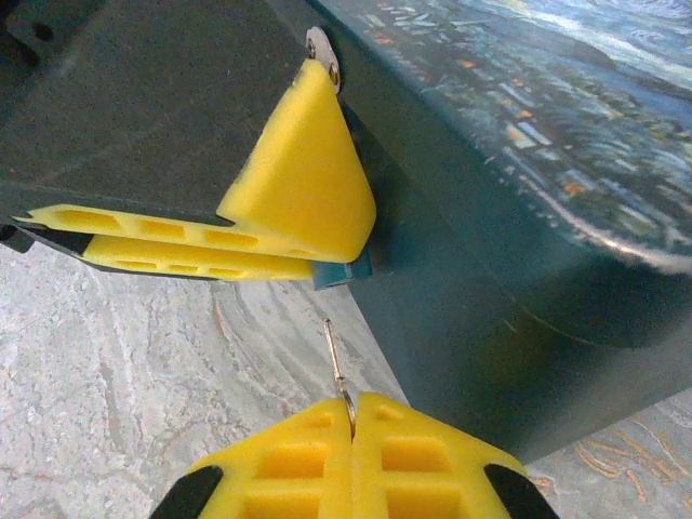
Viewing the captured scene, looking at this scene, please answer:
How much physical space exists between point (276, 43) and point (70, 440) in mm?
188

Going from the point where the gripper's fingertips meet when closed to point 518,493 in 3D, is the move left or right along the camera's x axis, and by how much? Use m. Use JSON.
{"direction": "right", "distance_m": 0.022}

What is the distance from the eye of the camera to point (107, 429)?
0.178m

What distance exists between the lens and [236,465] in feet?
0.212

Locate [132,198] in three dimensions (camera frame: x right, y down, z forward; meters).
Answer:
(-0.032, -0.009, 0.063)

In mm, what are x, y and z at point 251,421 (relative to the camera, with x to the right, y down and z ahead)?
(-38, 64, 167)

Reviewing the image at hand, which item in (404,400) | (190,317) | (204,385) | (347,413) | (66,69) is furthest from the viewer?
(190,317)

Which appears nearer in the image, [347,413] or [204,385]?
[347,413]

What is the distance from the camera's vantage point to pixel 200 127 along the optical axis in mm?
68

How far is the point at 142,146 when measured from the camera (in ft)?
0.210

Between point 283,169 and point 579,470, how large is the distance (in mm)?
135

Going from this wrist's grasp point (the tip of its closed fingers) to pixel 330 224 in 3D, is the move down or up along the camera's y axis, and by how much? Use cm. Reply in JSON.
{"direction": "up", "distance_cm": 4.3}

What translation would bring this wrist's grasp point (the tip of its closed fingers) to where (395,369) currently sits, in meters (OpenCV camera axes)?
(0.016, 0.004, 0.057)

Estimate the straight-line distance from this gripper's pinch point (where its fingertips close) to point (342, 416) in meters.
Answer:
0.014

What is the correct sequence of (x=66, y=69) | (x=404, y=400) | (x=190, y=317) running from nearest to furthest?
(x=66, y=69) < (x=404, y=400) < (x=190, y=317)

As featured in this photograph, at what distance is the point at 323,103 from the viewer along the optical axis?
7.8 cm

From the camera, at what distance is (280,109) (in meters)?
0.073

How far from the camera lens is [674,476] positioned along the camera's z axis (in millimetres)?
129

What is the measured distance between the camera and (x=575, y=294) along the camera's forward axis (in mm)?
49

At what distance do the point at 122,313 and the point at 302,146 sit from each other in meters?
0.178

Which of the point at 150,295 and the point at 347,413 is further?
the point at 150,295

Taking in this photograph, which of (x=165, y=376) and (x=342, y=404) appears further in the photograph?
(x=165, y=376)

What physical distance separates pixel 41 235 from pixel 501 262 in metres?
0.100

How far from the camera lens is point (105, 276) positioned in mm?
228

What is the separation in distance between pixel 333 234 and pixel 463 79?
38mm

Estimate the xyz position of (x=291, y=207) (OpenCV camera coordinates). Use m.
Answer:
(-0.010, -0.009, 0.076)
